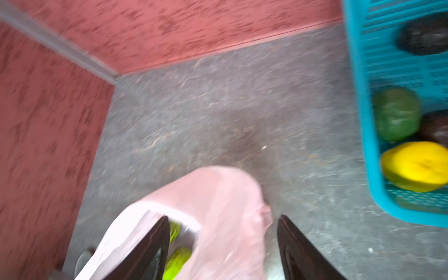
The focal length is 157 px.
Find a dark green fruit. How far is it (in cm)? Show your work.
Position in the image: (396, 114)
Edge pixels: (394, 85), (401, 140)
Size in pixels = √((401 - 394)² + (140 - 85)²) = 55 px
Physical size ≈ 8.0 cm
Depth = focal length · physical size / size in pixels = 157 · 8.0 / 55 = 22.8 cm
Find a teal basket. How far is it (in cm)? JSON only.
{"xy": [358, 72], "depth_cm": 22.7}
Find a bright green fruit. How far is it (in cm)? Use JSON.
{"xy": [178, 260], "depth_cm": 32.1}
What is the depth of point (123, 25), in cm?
47.6
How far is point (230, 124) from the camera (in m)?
0.415
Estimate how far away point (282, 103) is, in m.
0.373
